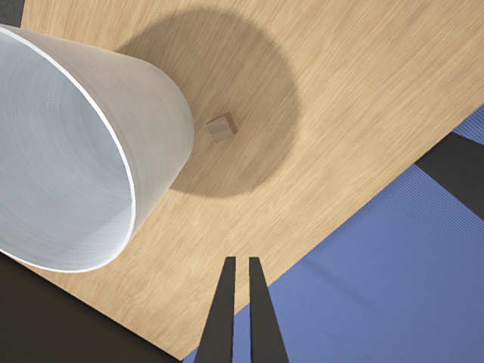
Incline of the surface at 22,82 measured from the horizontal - 84°
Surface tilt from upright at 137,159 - 4°
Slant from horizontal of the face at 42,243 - 86°
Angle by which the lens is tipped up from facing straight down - 27°
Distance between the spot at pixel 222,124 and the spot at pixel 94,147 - 23.7 centimeters
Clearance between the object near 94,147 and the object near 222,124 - 2.5 centimeters
